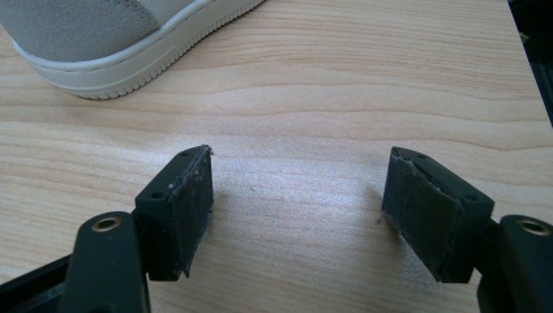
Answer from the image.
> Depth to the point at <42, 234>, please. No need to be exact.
approximately 10 centimeters
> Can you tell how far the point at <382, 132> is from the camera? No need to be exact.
approximately 12 centimeters
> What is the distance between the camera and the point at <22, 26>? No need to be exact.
approximately 10 centimeters
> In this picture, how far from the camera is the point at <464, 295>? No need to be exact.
approximately 8 centimeters
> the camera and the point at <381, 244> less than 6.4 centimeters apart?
no
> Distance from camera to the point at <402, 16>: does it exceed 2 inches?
yes
